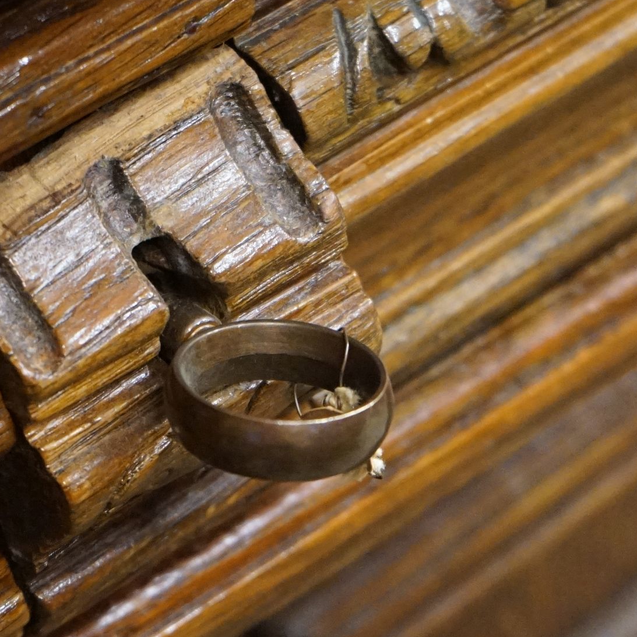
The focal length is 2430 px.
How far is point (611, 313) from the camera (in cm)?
34.3
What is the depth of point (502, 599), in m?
0.387
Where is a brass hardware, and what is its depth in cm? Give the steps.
Pixel: (281, 439)
Opposite edges: (168, 383), (391, 416)
Apparent size = sqrt((391 - 168)^2 + (416 - 383)^2) = 225 px
Real size: about 2.5 cm
Distance = focal length * real size / apparent size = 2430 * 2.5 / 225 = 27.0 cm
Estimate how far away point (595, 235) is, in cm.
33.9
